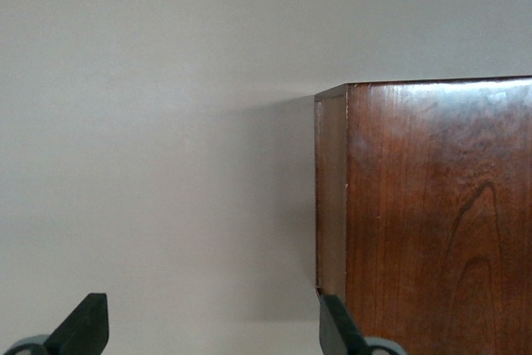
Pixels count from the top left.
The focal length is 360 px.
For the fingers to line up with the box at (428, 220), the hand should shift 230 mm to the right.
